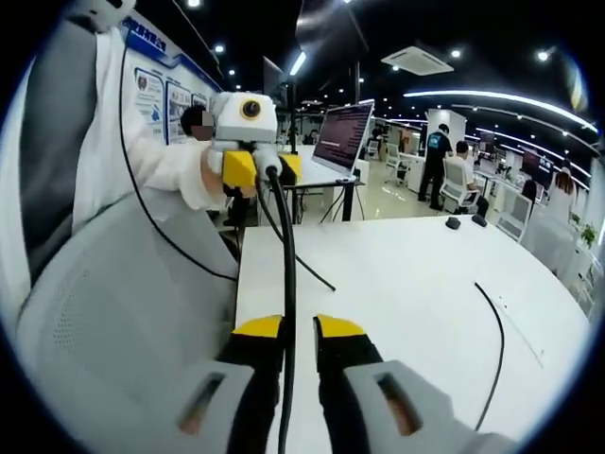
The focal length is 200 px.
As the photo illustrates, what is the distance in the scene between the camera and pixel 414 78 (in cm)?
299.5

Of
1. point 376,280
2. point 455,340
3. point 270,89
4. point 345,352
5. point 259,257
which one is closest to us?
point 345,352

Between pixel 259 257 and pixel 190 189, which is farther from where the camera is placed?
pixel 259 257

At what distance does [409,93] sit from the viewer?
3.770 meters

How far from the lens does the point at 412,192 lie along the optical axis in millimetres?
3765

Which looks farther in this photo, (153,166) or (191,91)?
(191,91)

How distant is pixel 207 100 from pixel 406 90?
4.717 metres

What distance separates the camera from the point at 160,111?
156.0cm

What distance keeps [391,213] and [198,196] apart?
2886 millimetres

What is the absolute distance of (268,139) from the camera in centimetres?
22.8

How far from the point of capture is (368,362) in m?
0.060

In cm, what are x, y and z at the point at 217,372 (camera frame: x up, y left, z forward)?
(-4.9, 2.9, 5.0)

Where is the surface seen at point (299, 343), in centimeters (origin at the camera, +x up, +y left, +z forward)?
(-18.0, 0.6, 27.2)

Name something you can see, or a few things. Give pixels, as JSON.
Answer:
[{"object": "cable", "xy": [285, 246]}]

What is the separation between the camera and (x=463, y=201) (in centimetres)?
202.2

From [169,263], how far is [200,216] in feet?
0.443

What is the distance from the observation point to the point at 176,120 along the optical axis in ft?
6.544

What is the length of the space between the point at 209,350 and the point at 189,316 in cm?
6.2
